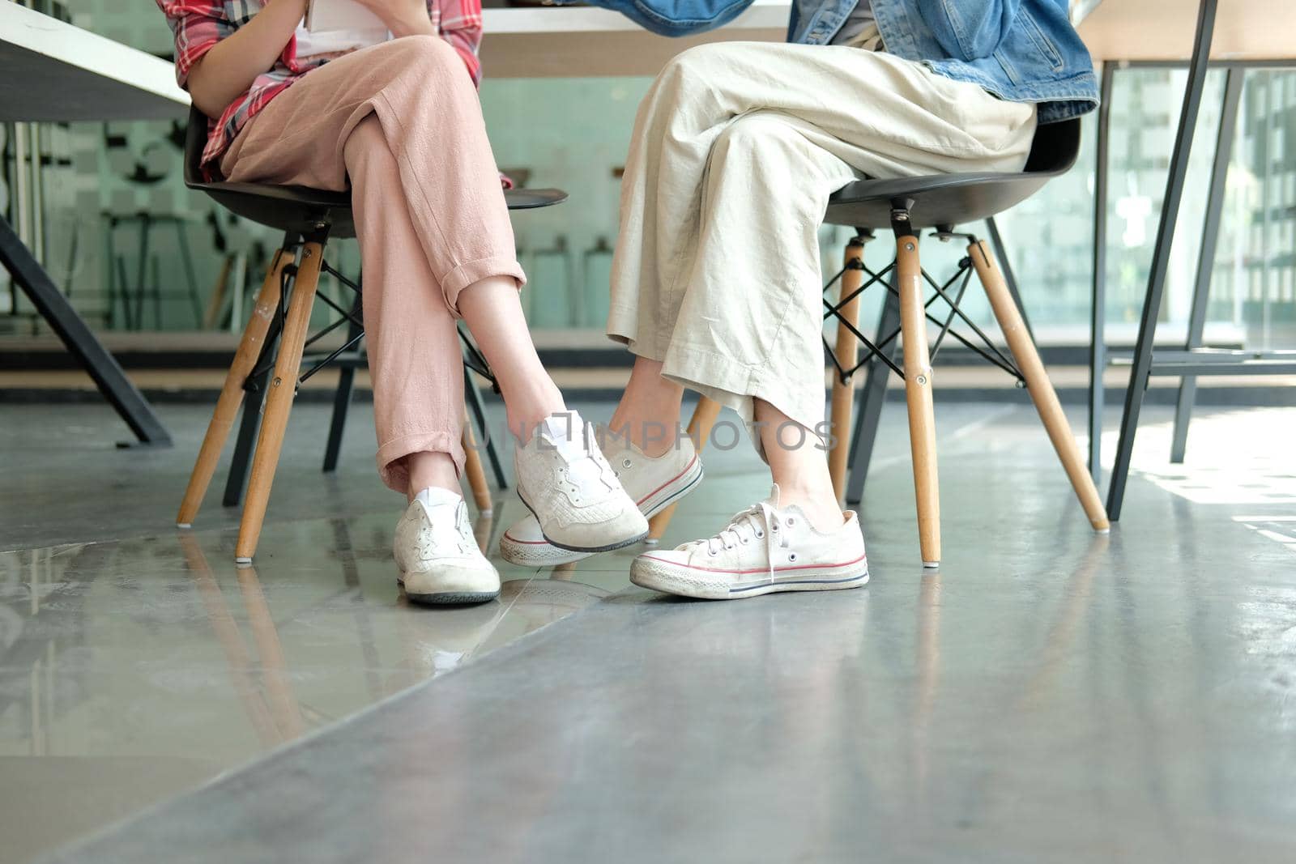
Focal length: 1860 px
- estimated 3D distance, the point at [761, 390] to the black chair at [293, 341]: 58 cm
- lens-to-point at [533, 423] distance: 189 cm
- direct distance the white sneaker at [760, 556]–the person in beige pants at [764, 268]: 30 cm
- the white sneaker at [760, 556] range from camera: 189 cm
